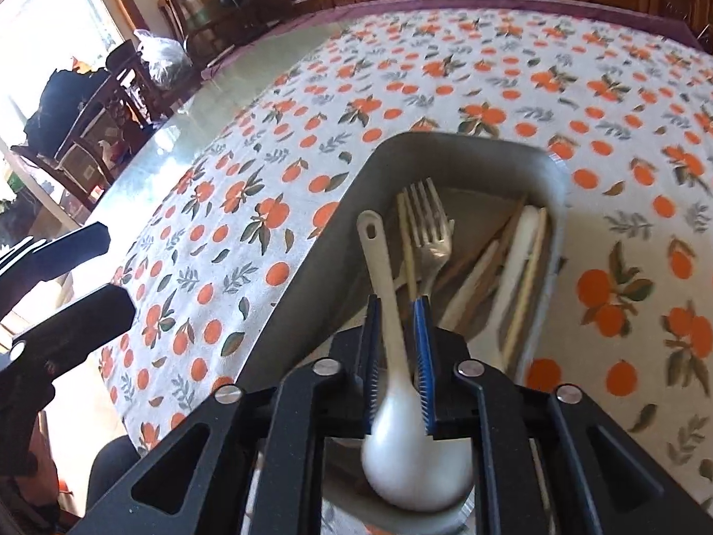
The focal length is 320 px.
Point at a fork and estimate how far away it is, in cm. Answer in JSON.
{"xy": [429, 223], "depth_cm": 20.1}
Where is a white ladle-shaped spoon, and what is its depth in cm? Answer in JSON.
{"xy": [418, 473], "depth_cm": 10.4}
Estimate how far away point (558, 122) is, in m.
0.259
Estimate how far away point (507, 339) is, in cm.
16.3
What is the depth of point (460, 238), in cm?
21.1
